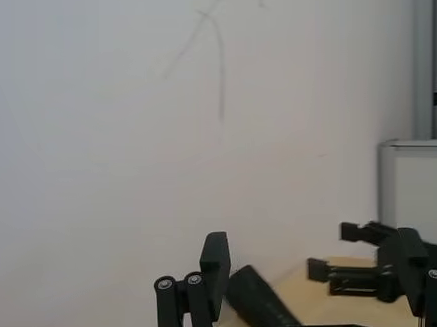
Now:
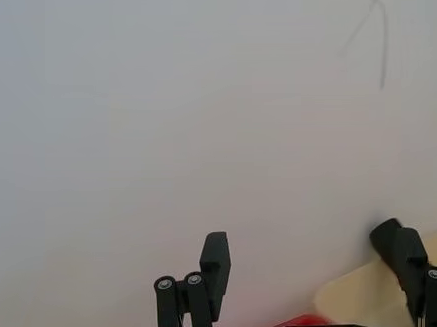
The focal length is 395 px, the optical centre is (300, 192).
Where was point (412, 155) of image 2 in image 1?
[264, 191]
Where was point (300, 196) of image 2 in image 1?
[123, 262]
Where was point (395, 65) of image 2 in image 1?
[236, 91]
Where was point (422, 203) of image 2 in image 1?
[279, 241]
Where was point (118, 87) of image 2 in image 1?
out of view
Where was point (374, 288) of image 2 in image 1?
out of view
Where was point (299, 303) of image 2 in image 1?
out of view
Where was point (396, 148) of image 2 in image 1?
[245, 185]
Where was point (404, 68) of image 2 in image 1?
[246, 95]
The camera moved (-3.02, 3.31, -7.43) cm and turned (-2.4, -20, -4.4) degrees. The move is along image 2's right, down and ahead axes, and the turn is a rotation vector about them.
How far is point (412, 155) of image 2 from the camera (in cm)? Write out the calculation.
Match in image 1: (264, 191)
Lens distortion: small
Without the rotation = (264, 191) rotated by (2.4, 20, 4.4) degrees = (405, 177)
Shift in y = 177 - 155 = 22 px
Pixels from centre = 177 - 192 = -15 px
Depth = (focal length × move down - pixels from centre × move ahead) / shift = (395 × 3.31 - (-15) × (-7.43)) / 22 = (1307.45 - 111.45) / 22 = 1196 / 22 = 54.4 cm
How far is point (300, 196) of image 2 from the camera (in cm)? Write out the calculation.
Match in image 1: (123, 262)
Lens distortion: small
Without the rotation = (123, 262) rotated by (2.4, 20, 4.4) degrees = (268, 232)
Shift in y = 232 - 196 = 36 px
Pixels from centre = 232 - 192 = 40 px
Depth = (focal length × move down - pixels from centre × move ahead) / shift = (395 × 3.31 - 40 × (-7.43)) / 36 = (1307.45 - (-297.2)) / 36 = 1604.65 / 36 = 44.6 cm
